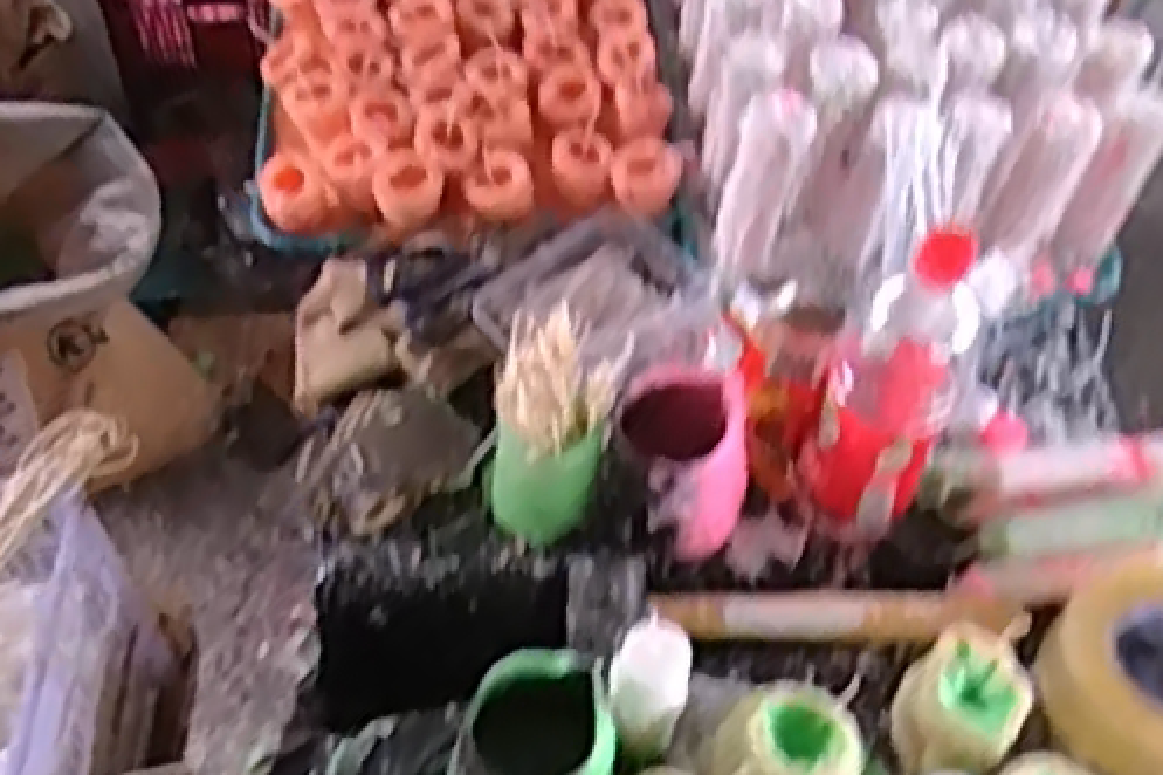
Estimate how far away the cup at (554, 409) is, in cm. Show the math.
Edges: (567, 302), (521, 543)
True span ≈ 15.7 cm
Span in pixels = √((567 − 521)² + (543 − 302)²) = 245 px
Focal length ≈ 1300 px
Depth = focal length × true span / span in pixels = 1300 × 15.7 / 245 = 83.3 cm
